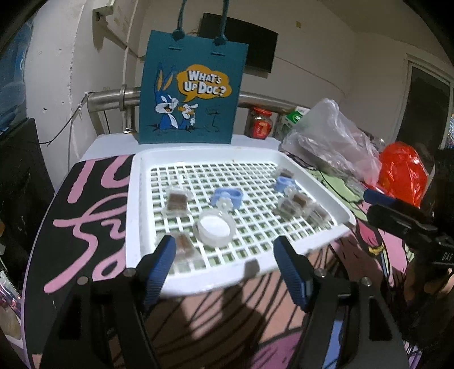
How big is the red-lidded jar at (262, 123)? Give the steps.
Real size: about 8.3 cm
Opposite edges: (247, 121), (272, 125)
Size in pixels = sqrt((272 - 247)^2 + (125 - 121)^2) = 25 px
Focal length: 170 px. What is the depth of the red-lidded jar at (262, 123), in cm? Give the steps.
Distance = focal length * real size / size in pixels = 170 * 8.3 / 25 = 56.4 cm
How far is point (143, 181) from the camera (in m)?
0.237
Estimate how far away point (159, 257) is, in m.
0.088
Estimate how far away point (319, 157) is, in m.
0.427
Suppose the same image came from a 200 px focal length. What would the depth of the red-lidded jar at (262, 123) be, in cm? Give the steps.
Distance = focal length * real size / size in pixels = 200 * 8.3 / 25 = 66.4 cm
